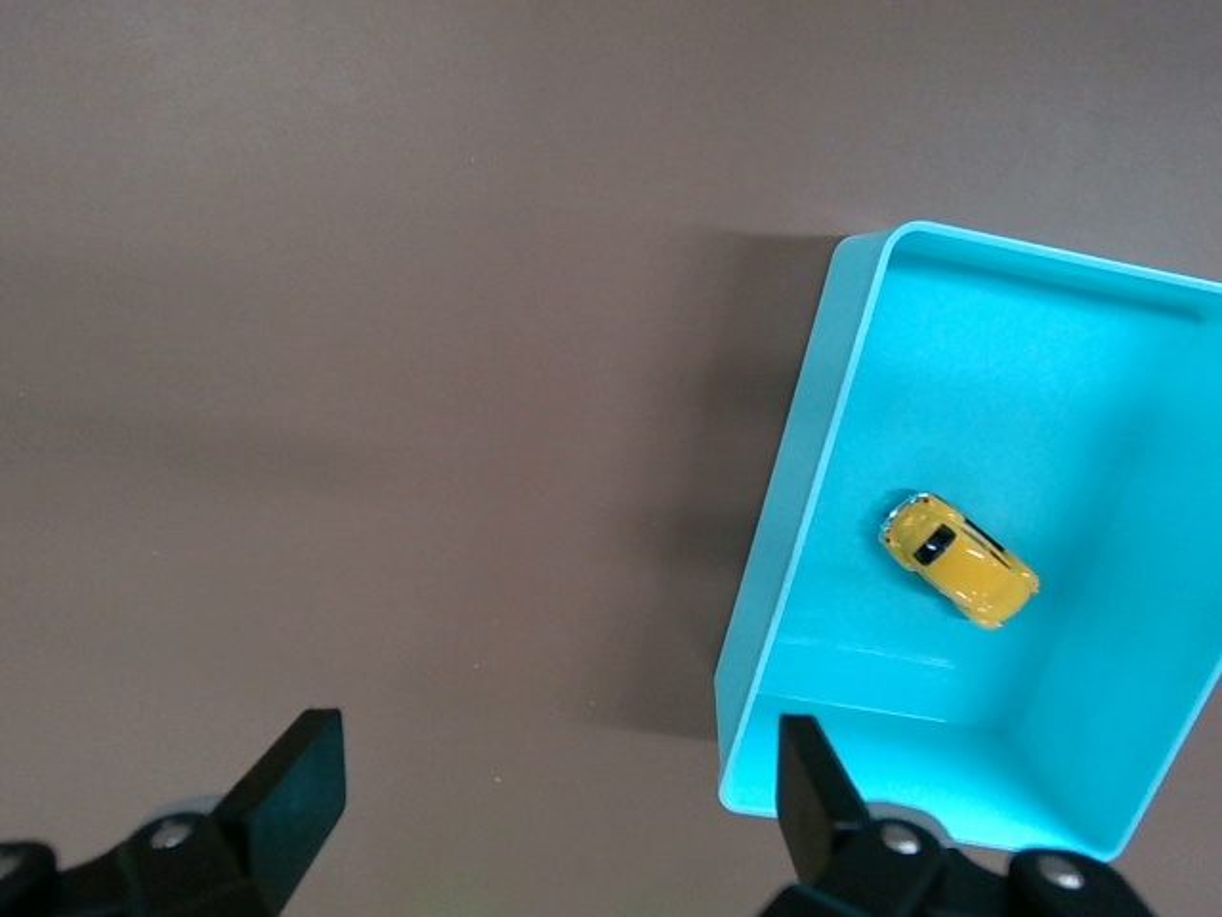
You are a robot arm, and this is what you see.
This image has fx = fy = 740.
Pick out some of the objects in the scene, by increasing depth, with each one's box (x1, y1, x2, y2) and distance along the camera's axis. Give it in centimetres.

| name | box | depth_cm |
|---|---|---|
| yellow toy car | [880, 493, 1039, 629] | 43.1 |
| blue plastic bin | [716, 222, 1222, 860] | 43.5 |

